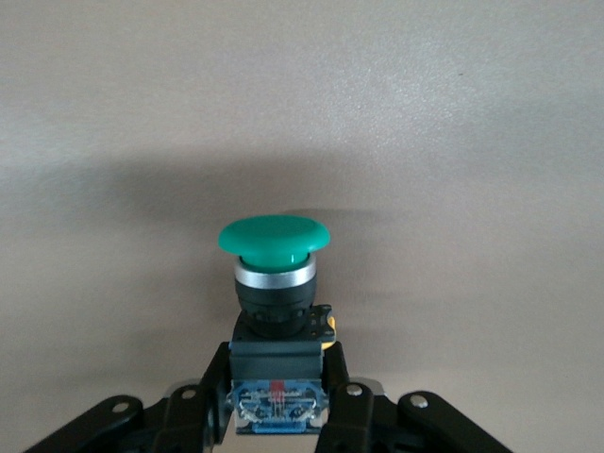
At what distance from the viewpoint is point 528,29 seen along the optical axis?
0.133 meters

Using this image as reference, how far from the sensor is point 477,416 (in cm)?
17.1

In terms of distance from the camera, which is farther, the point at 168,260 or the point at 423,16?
the point at 168,260

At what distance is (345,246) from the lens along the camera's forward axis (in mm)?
153

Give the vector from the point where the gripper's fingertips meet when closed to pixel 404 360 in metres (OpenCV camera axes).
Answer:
(0.056, 0.000, 0.001)

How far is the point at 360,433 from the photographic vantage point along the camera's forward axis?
88 millimetres

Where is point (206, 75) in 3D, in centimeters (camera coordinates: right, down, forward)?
(-3.7, -5.8, 13.8)

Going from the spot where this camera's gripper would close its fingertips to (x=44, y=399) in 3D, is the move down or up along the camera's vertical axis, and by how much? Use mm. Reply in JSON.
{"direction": "down", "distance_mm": 21}

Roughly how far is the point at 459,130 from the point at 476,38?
1.32 inches

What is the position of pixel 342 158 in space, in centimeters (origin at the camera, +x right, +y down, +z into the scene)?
(1.5, -2.8, 14.4)

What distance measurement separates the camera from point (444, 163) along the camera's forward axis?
0.474ft

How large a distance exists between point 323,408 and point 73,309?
11.6cm

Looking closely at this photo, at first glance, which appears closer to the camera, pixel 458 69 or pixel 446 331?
pixel 458 69

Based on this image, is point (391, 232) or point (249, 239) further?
point (391, 232)

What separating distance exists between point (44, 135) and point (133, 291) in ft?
0.235

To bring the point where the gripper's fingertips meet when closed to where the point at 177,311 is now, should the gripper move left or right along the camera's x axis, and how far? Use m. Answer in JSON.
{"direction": "left", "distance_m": 0.045}

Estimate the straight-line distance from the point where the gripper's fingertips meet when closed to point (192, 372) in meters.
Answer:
0.041

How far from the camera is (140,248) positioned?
0.153 metres

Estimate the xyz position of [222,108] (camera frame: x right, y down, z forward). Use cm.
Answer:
(-3.2, -4.6, 14.0)

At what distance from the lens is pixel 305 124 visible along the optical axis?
5.57 inches

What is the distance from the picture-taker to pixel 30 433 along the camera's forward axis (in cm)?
17.4

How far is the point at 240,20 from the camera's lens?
5.24 inches

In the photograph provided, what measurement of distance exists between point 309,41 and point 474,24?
61 mm

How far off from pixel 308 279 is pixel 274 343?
0.025 m

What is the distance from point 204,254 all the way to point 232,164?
40 millimetres
